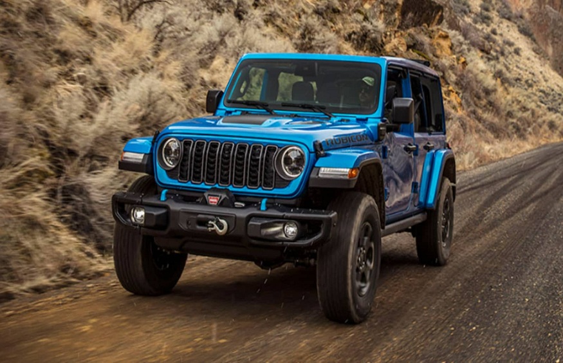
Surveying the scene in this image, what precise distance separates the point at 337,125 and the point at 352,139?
0.20 m

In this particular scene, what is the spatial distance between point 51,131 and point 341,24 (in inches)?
628

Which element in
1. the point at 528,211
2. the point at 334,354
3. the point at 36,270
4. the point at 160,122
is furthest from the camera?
the point at 528,211

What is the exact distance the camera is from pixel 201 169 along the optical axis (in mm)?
5449

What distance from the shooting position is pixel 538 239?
9.69 metres

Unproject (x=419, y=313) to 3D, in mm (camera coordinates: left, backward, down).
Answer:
(-1079, -5887, 1036)

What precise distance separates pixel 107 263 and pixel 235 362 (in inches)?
115

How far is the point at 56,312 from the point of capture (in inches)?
215

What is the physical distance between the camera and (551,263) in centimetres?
813

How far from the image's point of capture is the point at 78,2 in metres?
12.0

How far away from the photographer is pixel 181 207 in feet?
17.2

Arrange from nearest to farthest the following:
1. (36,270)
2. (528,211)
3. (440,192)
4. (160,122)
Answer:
1. (36,270)
2. (440,192)
3. (160,122)
4. (528,211)

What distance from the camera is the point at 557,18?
7325cm

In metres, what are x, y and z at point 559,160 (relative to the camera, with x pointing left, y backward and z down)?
(-8.99, -24.28, -0.68)

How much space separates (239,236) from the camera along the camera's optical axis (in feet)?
16.7

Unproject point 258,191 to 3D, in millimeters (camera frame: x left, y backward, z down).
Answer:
(164, -5316, 71)

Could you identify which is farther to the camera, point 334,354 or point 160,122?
point 160,122

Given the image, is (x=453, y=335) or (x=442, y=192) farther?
(x=442, y=192)

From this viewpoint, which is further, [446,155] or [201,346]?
[446,155]

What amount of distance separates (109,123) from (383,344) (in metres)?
4.94

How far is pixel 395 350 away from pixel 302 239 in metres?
0.95

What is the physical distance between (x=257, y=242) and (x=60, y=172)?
139 inches

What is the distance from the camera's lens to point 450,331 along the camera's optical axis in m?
5.40
